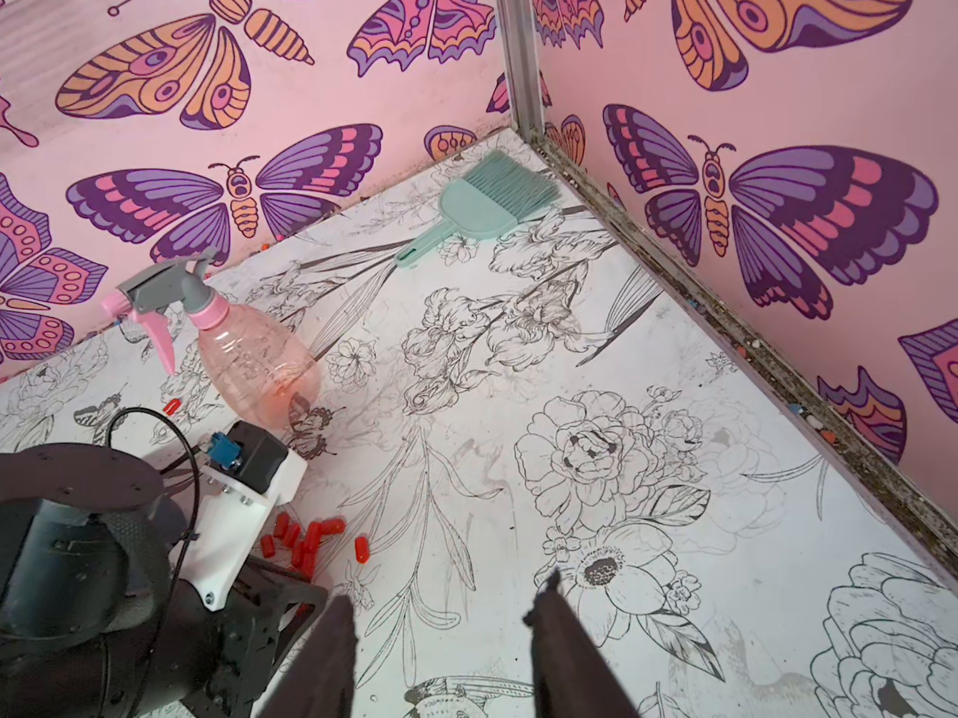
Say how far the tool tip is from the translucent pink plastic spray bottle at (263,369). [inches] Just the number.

14.2

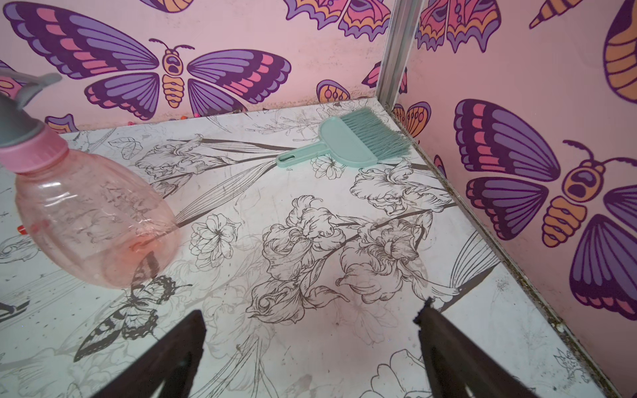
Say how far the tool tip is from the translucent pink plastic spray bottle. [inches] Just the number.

6.9

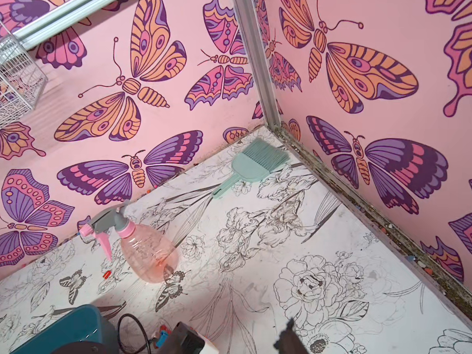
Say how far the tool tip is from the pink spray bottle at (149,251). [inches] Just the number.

16.3

